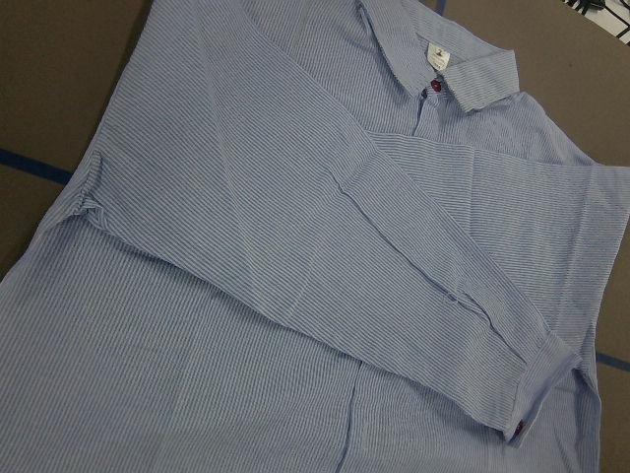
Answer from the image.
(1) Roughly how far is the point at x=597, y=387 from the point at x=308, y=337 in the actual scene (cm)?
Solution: ~30.9 cm
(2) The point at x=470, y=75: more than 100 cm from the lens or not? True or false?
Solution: false
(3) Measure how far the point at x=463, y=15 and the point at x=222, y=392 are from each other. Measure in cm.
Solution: ~43.9 cm
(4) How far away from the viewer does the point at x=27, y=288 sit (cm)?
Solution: ~29.3 cm
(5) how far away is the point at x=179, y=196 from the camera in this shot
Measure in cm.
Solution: ~33.5 cm
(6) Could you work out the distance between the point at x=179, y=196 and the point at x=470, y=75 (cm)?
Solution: ~31.3 cm
